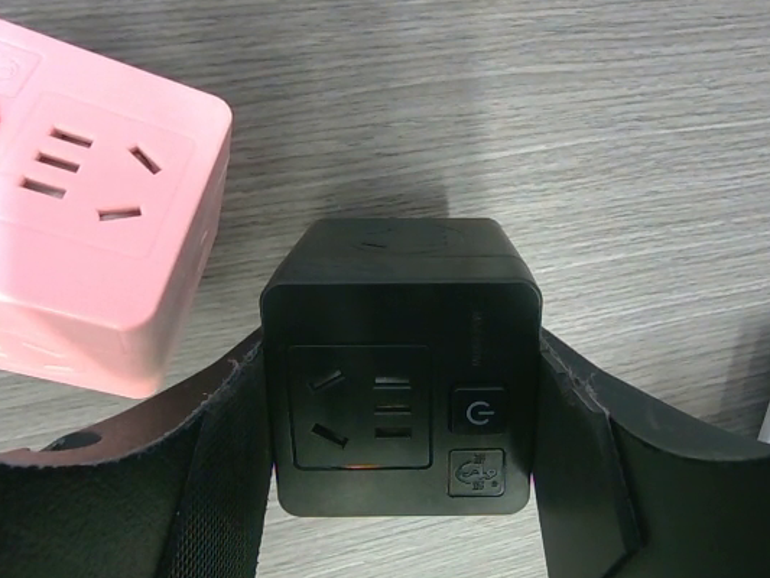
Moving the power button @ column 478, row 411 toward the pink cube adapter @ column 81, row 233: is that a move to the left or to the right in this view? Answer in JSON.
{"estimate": "left"}

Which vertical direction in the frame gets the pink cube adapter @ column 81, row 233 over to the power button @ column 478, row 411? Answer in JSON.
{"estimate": "down"}

